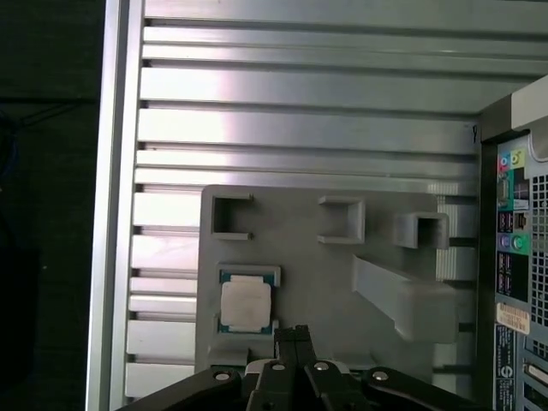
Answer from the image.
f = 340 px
Q1. Need depth of the spot at (109, 325) from the camera. Give it in millimeters. A rough figure will do. Number only.
A1. 317

Q2. Need depth of the cpu at pixel (245, 304) from the camera. Give it in millimeters. A rough figure will do. Number only.
A2. 294

Q3. Need depth of the spot at (437, 375) from the camera. Give it in millimeters. A rough figure will do. Number only.
A3. 314

Q4. Need depth of the spot at (497, 214) from the camera. Give it in millimeters. A rough figure will do. Number only.
A4. 300

Q5. Need depth of the spot at (433, 123) from the camera. Give it in millimeters. A rough figure will do. Number only.
A5. 321

Q6. Need depth of the spot at (339, 135) from the camera. Give it in millimeters. A rough figure will do. Number only.
A6. 320

